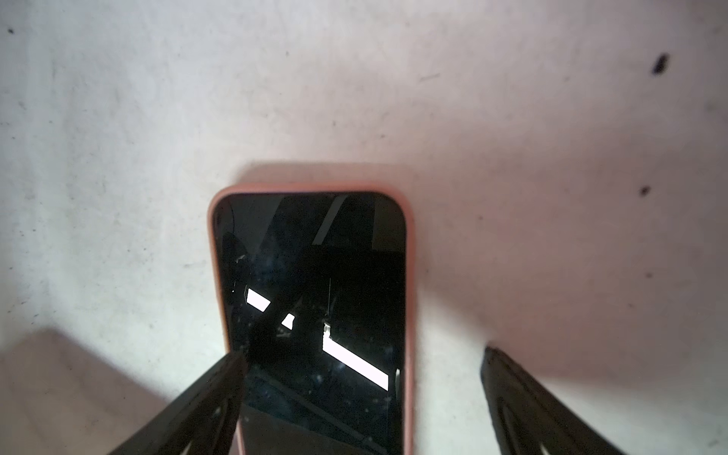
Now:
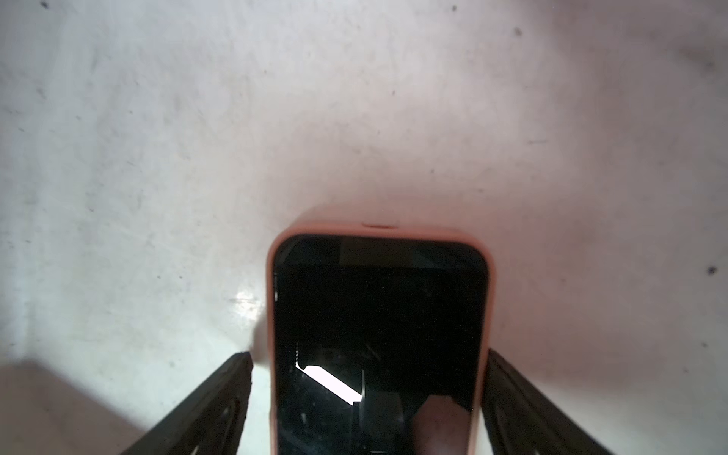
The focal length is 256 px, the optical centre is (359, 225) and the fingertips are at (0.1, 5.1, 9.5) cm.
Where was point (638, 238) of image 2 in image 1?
[554, 165]
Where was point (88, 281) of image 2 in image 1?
[79, 259]
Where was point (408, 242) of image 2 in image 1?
[325, 195]
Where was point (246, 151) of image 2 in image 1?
[175, 130]
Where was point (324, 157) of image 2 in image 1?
[238, 125]
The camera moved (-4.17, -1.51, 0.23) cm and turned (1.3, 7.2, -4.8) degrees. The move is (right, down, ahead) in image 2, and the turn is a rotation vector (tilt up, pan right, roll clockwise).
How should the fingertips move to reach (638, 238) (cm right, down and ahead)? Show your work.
Match in image 1: (554, 165)
Lens distortion: small
Corrected for the turn = (554, 165) rotated by (-1.3, -7.2, 4.8) degrees = (510, 190)
Shift in x = 510 - 638 = -128 px
Pixels from centre = 510 - 359 = 151 px
Depth = (focal length × move right - pixels from centre × move ahead) / shift = (256 × (-4.17) - 151 × 0.23) / (-128) = (-1067.52 - 34.73) / (-128) = -1102.25 / (-128) = 8.6 cm
Right of the camera = (x - centre x) × depth / focal length = (638 - 359) × 8.6 / 256 = 9.4 cm
Down from the camera = (y - centre y) × depth / focal length = (238 - 225) × 8.6 / 256 = 0.4 cm
Offset = (right, down, depth) - fingertips = (9.4, 0.4, 8.6) - (0.1, 5.1, 9.5) = (9.3, -4.7, -0.9) cm
Would the fingertips close on that exact spot? no
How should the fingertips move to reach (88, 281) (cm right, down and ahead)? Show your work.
Match in image 1: (79, 259)
Lens distortion: small
Corrected for the turn = (79, 259) rotated by (-1.3, -7.2, 4.8) degrees = (-7, 242)
Shift in x = -7 - 88 = -95 px
Pixels from centre = -7 - 359 = -366 px
Depth = (focal length × move right - pixels from centre × move ahead) / shift = (256 × (-4.17) - (-366) × 0.23) / (-95) = (-1067.52 - (-84.18)) / (-95) = -983.34 / (-95) = 10.4 cm
Right of the camera ≈ -11.1 cm
Down from the camera ≈ 2.1 cm
Offset = (right, down, depth) - fingertips = (-11.1, 2.1, 10.4) - (0.1, 5.1, 9.5) = (-11.2, -3.0, 0.9) cm
Would the fingertips close on that exact spot? no
